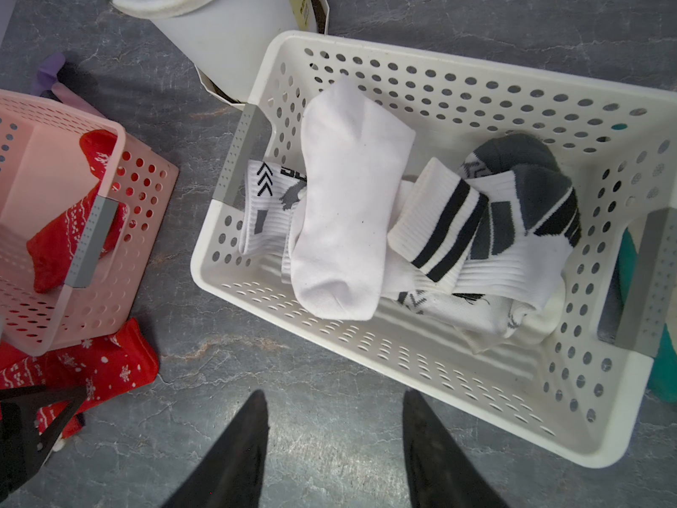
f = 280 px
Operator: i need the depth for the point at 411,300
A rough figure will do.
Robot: Estimated at 0.23 metres.
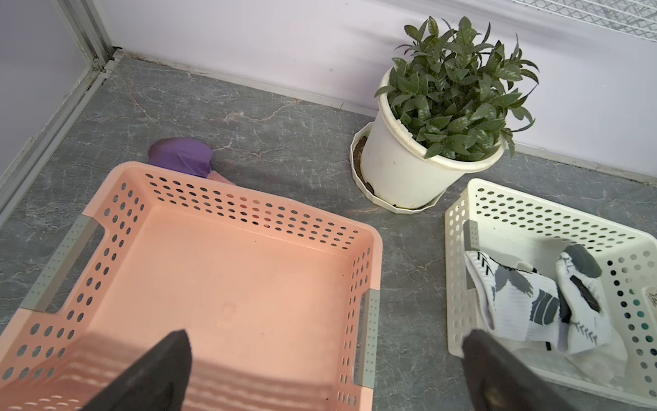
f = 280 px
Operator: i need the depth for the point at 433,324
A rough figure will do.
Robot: Estimated at 0.38 metres.
